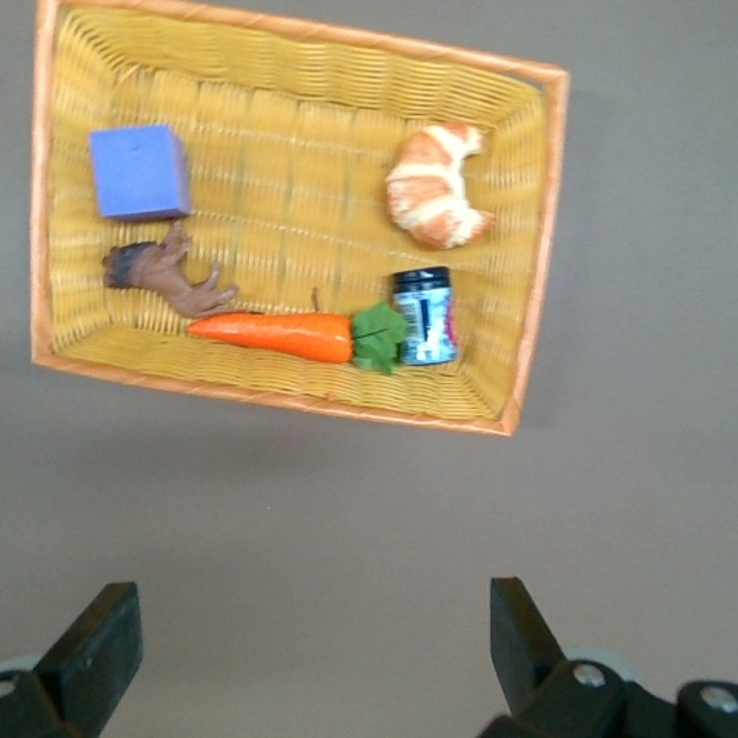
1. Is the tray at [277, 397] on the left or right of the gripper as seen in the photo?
The side of the gripper that the tray at [277, 397] is on is the left.
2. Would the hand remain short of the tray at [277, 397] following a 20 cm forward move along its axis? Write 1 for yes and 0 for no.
1
